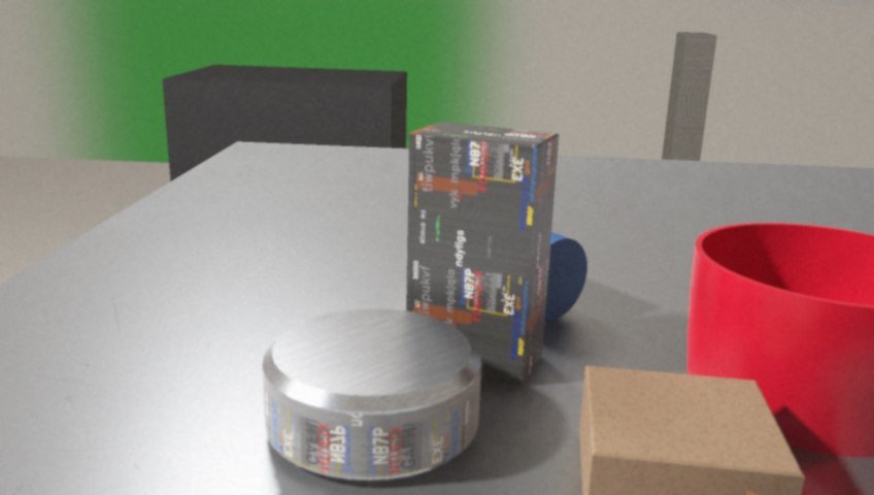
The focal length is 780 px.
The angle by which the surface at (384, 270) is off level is 0°.
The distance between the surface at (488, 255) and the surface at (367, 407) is 10cm.
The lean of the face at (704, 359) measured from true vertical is 5°.
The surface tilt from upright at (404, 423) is 0°.
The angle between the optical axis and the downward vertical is 72°.
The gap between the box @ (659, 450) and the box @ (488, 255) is 4cm.
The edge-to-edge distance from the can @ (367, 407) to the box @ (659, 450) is 4cm.
